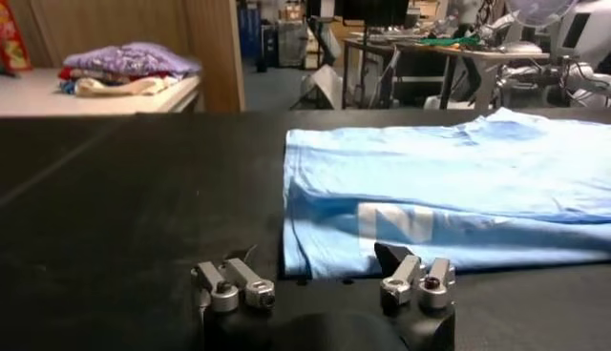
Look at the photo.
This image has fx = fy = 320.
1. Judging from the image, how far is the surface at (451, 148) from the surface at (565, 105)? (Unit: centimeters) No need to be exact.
I get 186 cm.
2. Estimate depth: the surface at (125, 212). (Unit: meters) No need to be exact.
0.29 m.
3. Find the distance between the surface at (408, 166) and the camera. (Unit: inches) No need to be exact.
That's 15 in.
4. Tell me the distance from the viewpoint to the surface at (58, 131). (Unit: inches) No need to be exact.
About 19 in from the camera.
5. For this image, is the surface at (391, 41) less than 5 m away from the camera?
yes
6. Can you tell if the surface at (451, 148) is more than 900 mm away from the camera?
no
